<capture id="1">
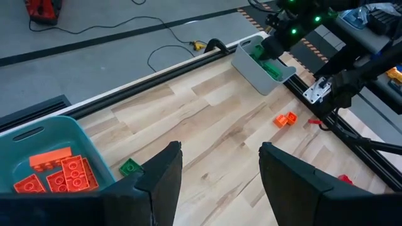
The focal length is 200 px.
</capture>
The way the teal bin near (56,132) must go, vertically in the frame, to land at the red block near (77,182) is down.
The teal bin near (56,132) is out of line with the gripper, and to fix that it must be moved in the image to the right.
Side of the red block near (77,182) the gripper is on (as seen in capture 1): right
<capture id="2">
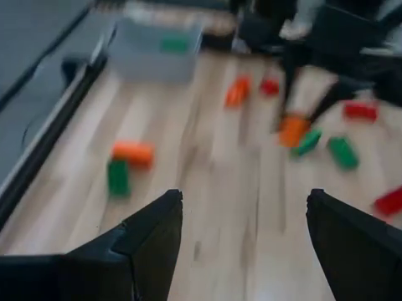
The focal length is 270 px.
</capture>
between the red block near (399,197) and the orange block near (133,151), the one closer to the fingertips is the orange block.
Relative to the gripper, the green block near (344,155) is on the right.
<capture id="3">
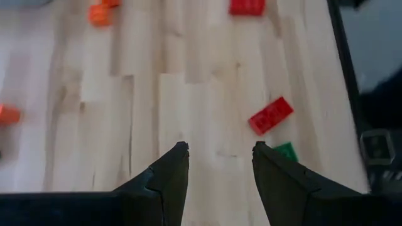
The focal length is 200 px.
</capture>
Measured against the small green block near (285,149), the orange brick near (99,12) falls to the left in the image.
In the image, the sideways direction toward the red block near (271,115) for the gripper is right.
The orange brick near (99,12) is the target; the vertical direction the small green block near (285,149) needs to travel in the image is up.
